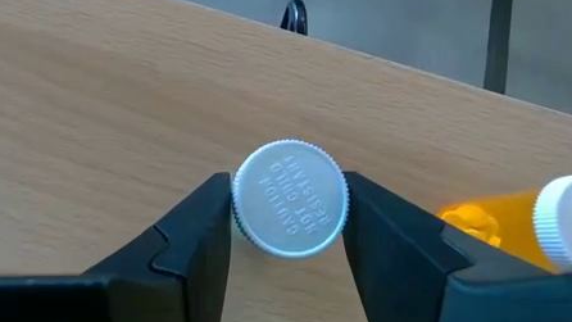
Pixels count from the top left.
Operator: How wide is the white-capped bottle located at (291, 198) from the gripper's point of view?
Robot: 26 millimeters
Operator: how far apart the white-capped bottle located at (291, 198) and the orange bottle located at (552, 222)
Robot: 64 millimeters
